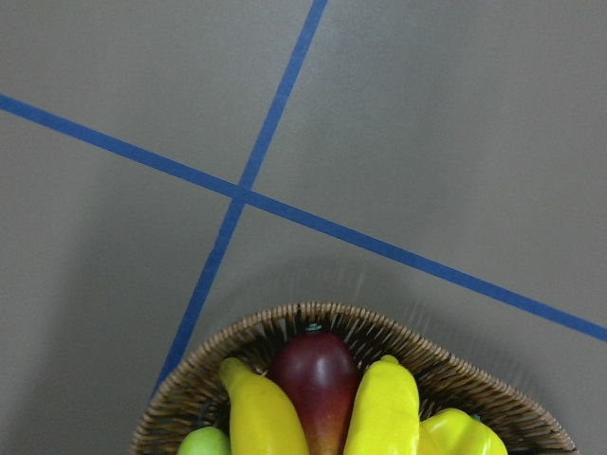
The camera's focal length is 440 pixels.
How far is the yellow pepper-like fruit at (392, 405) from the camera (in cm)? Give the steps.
True size ≈ 3.5 cm
Endpoints: (354, 405), (418, 405)
Apparent size = 418 - 354 = 64 px
Distance from the camera = focal length × true size / apparent size = 440 × 3.5 / 64 = 24.1 cm
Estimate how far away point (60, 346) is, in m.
0.301
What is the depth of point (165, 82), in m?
0.320
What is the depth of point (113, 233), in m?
0.309
